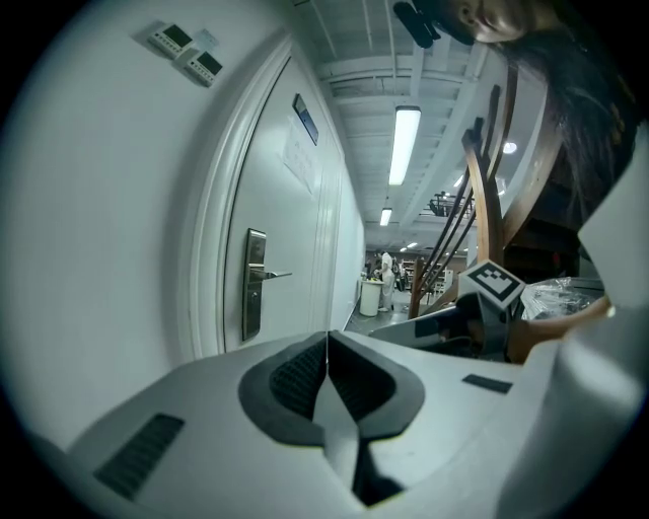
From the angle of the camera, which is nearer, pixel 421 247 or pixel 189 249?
pixel 189 249

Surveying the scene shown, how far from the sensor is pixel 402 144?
114.6 cm

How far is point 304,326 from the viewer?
0.809 metres

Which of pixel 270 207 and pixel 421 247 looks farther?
pixel 421 247

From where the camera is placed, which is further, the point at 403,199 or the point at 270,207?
the point at 403,199

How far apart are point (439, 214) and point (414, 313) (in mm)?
3369

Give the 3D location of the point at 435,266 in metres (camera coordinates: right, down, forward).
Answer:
(1.525, 0.103, 1.871)

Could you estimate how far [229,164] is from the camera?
294 millimetres

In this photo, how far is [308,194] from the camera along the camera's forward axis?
73.6 centimetres

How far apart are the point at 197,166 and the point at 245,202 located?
0.158 meters

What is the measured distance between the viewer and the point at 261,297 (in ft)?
1.473

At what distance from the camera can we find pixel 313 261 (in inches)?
34.46

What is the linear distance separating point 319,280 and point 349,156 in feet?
5.315

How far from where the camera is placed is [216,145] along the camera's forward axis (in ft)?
0.790

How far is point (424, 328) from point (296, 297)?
0.631 m

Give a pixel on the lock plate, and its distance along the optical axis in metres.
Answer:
(251,284), 0.410 metres

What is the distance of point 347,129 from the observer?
1.374 m

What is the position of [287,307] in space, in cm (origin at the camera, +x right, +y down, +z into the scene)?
(-16.6, 21.1, 63.0)
